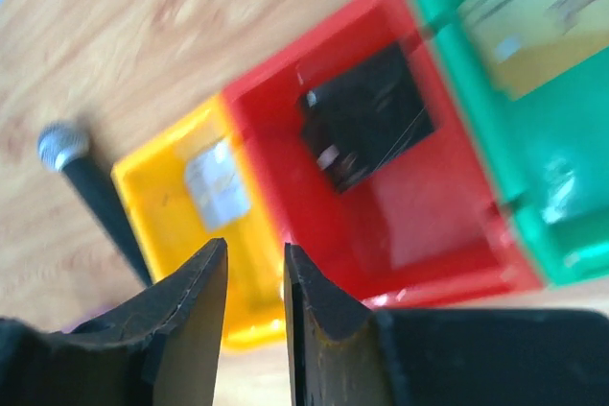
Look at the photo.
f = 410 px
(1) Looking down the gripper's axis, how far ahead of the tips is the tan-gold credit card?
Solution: 4.9 inches
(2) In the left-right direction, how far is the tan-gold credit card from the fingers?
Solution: right by 5.7 inches
